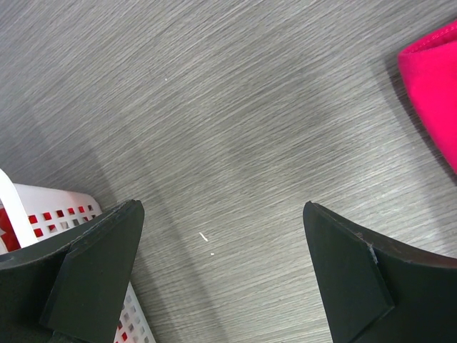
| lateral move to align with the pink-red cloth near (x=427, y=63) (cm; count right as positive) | +12.2 |
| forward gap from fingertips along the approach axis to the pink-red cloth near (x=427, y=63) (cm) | 7.3 |
